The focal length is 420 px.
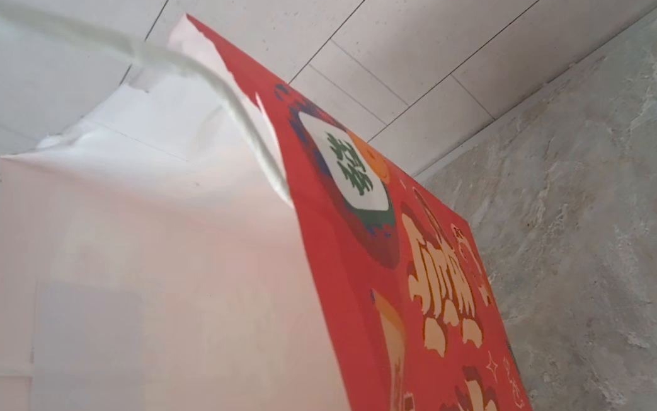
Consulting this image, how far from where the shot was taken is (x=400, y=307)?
0.394ft

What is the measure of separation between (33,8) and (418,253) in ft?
1.496

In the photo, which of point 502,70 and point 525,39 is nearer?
point 525,39

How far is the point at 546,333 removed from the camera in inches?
13.47

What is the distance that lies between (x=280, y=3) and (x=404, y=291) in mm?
362

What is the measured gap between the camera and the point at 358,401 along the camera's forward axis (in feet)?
0.283

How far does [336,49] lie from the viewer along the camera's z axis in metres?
0.453

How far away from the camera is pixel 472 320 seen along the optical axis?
0.166 m

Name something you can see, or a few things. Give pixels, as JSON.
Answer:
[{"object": "white cord handle", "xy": [65, 25]}]

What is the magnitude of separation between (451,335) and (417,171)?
1.504 feet

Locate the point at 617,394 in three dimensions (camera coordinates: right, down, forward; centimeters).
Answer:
(21.4, 13.1, 28.2)

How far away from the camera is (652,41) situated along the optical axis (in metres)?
0.355

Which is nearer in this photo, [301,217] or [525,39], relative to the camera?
[301,217]

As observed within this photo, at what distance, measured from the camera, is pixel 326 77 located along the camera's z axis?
1.579 ft

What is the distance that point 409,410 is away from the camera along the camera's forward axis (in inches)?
4.03

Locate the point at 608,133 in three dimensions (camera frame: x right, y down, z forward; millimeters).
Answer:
(260, -62, 360)

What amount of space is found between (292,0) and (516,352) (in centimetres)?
37.0

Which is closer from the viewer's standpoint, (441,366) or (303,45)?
(441,366)
